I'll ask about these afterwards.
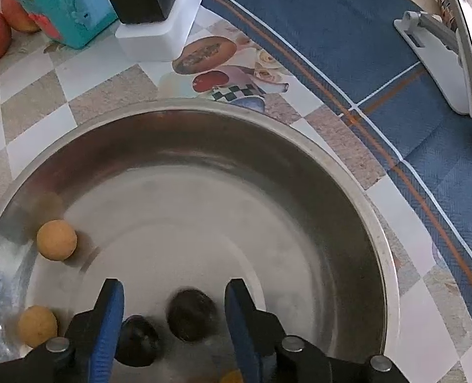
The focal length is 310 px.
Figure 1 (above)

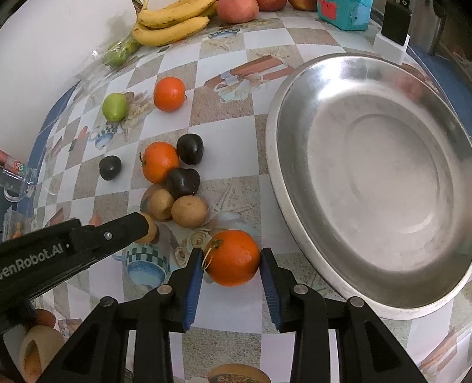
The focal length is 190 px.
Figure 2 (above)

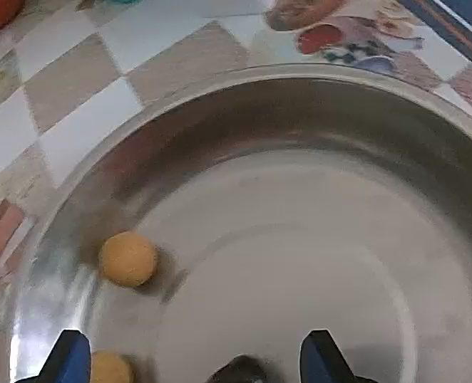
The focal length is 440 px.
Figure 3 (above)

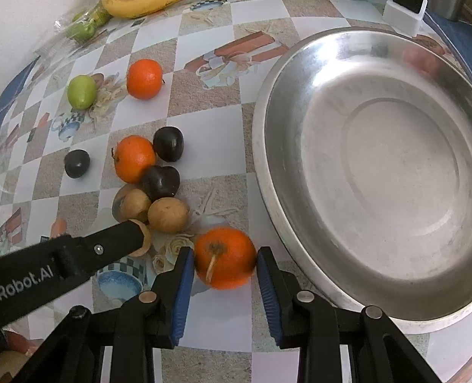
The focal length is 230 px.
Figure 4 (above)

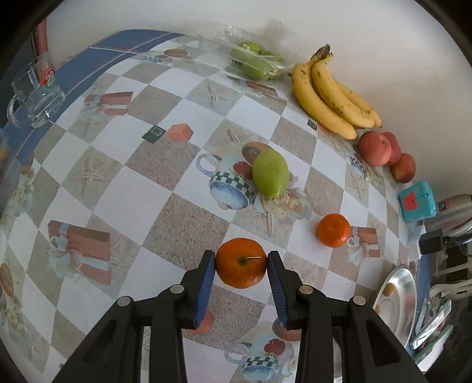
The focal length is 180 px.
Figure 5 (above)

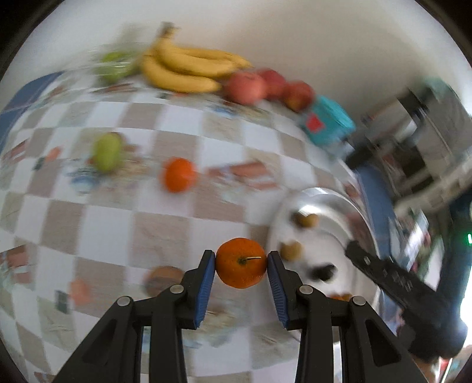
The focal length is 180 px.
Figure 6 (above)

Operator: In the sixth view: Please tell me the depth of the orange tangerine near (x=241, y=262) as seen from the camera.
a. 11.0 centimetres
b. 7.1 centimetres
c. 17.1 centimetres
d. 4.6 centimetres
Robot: a
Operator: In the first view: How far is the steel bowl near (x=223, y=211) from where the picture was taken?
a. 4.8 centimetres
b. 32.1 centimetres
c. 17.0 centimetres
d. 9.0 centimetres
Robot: c
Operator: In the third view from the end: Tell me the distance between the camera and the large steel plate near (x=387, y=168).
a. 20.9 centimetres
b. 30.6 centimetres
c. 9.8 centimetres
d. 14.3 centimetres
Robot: d
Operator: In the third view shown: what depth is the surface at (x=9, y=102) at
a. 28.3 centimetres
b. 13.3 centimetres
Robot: a
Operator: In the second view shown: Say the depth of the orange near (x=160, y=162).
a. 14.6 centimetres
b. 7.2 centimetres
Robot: a
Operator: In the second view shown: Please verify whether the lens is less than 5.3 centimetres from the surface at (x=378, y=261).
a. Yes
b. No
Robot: b
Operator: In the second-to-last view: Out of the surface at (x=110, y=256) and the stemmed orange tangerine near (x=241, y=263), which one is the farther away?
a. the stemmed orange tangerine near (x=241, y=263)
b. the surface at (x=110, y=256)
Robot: b
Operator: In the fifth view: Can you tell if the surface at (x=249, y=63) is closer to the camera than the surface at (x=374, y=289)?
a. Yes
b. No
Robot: b
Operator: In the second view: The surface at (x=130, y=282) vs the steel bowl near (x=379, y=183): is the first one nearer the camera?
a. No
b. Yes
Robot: a
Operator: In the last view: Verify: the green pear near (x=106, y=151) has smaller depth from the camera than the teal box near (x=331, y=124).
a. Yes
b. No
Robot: a
